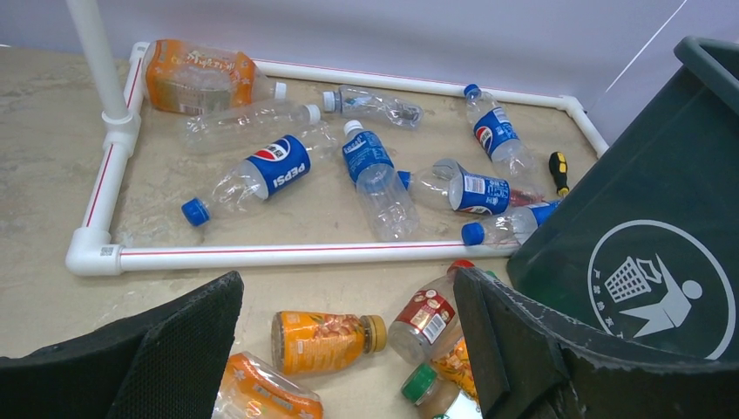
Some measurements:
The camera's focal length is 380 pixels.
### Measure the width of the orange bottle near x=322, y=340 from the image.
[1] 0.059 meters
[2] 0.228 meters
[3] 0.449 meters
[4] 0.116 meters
1

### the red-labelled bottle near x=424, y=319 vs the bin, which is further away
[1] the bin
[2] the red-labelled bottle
2

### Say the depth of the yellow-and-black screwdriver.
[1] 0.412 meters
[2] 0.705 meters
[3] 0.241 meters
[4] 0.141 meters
2

